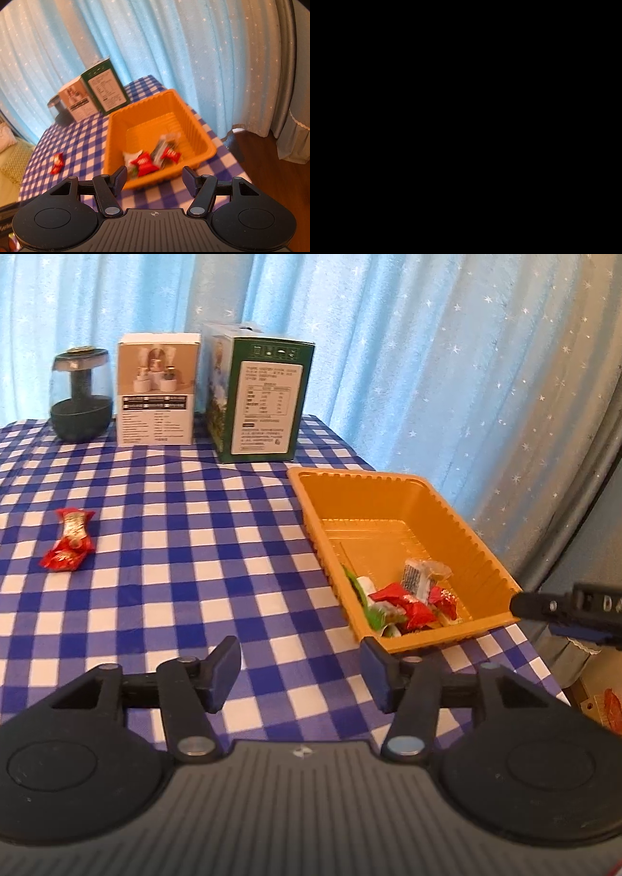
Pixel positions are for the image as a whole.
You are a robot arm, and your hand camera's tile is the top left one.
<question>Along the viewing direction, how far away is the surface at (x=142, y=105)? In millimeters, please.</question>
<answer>Around 429 mm</answer>
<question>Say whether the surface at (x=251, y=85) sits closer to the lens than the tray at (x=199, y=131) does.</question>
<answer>No</answer>
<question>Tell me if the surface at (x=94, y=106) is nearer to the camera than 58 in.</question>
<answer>Yes</answer>
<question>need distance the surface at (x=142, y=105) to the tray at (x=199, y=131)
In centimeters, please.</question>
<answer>Around 22.0 cm</answer>
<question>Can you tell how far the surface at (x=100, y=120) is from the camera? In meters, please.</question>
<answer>Around 0.558 m</answer>
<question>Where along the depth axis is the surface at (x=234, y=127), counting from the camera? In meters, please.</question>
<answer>Around 1.160 m</answer>
